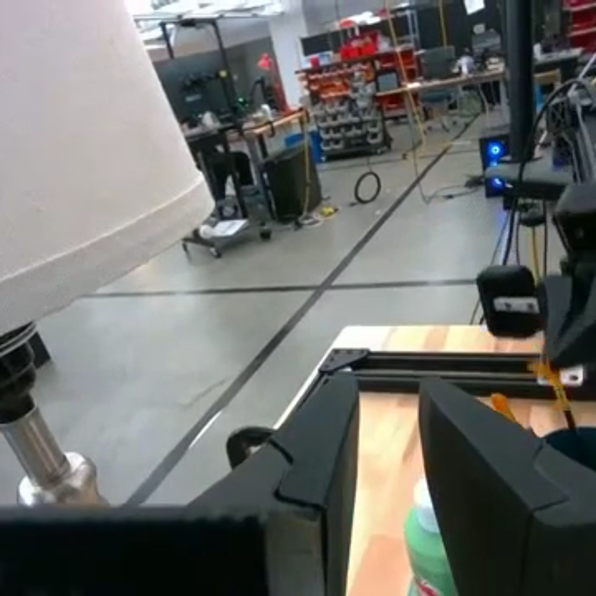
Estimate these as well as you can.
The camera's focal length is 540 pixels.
The gripper needs to line up with the green bottle; what side-to-side move does that take (centimeters)? -> 3.8 right
if the hand moves 40 cm straight ahead, does it still fall short of the green bottle -> no
Up-down offset from the TCP line to the green bottle, per the wrist camera (centimeters)? -> 19.5 down
